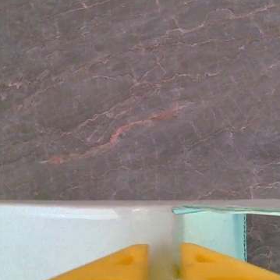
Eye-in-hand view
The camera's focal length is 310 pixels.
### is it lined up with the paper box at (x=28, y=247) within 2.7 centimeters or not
nope

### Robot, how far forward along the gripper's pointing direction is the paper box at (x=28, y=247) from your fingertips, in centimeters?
About 2.2 centimeters.

